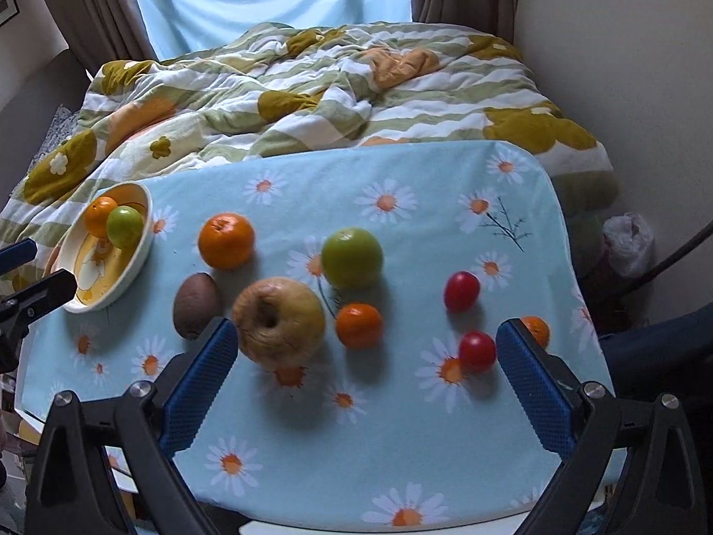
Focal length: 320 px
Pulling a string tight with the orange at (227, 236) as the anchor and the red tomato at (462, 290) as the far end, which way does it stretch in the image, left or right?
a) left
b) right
b) right

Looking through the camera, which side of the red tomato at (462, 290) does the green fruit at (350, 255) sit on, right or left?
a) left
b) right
a) left

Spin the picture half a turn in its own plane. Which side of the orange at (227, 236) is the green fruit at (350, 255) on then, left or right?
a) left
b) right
a) left

